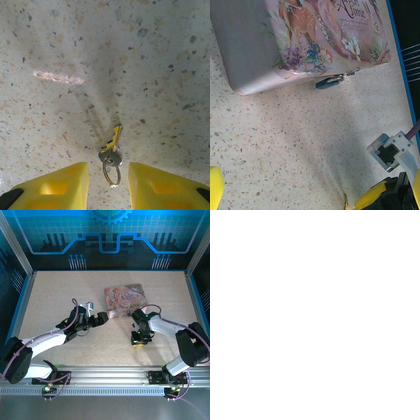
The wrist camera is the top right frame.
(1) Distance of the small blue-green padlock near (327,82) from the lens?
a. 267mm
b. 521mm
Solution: a
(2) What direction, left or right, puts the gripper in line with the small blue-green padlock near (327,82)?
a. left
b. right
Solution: b
